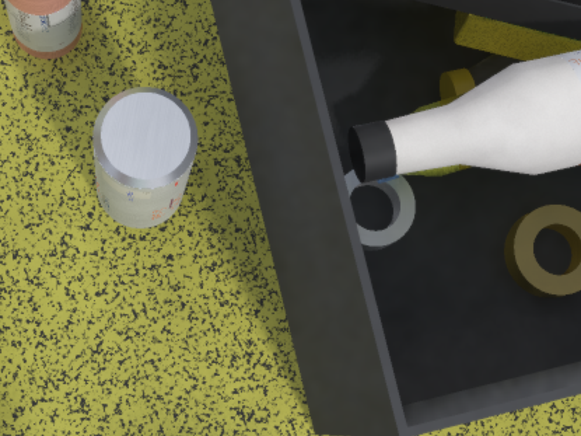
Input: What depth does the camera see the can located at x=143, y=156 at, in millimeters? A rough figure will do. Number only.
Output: 600
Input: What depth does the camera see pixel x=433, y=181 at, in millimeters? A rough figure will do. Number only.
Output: 757
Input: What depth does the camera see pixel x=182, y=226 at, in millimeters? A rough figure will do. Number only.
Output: 732
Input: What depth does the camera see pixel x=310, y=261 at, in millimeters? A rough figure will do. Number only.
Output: 620
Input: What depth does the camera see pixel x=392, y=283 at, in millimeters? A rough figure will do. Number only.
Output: 742
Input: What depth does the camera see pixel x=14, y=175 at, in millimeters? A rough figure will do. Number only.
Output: 723
